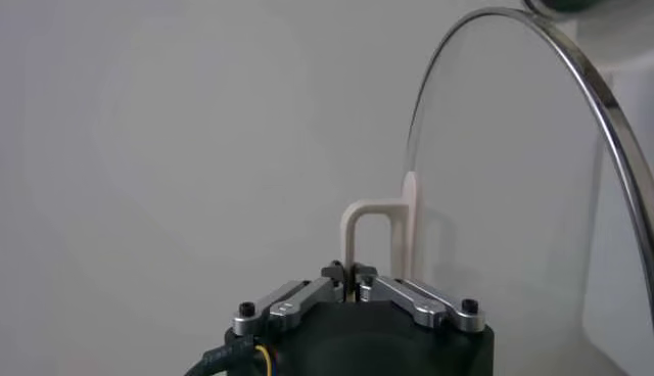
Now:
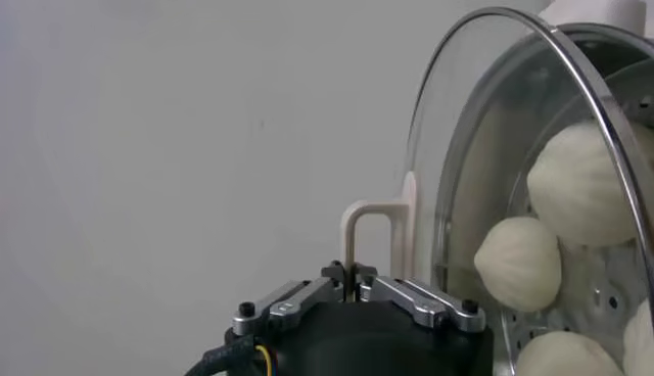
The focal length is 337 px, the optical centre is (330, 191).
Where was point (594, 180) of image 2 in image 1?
out of view
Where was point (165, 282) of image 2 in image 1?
[220, 50]
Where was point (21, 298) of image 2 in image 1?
[91, 80]
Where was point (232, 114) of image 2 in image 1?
out of view
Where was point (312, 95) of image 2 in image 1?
out of view
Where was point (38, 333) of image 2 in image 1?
[112, 111]
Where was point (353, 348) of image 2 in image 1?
on the gripper
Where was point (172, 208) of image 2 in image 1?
out of view
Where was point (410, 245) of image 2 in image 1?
moved
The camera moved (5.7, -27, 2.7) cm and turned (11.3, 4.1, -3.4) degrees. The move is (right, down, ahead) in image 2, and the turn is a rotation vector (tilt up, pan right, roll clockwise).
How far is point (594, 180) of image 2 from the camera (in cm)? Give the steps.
In image 1: out of view, so can't triangulate
Depth ≈ 18.8 cm
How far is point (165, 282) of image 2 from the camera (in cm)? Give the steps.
In image 1: (220, 50)
Lens distortion: small
Without the rotation = (220, 50) rotated by (-11.3, -4.1, 3.4) degrees = (207, 114)
Shift in y = 114 − 282 = -168 px
Pixels from centre = 114 − 191 = -77 px
Depth = (focal length × move down − pixels from centre × move ahead) / shift = (337 × (-27) − (-77) × 2.7) / (-168) = (-9099 − (-207.9)) / (-168) = -8891.1 / (-168) = 52.9 cm
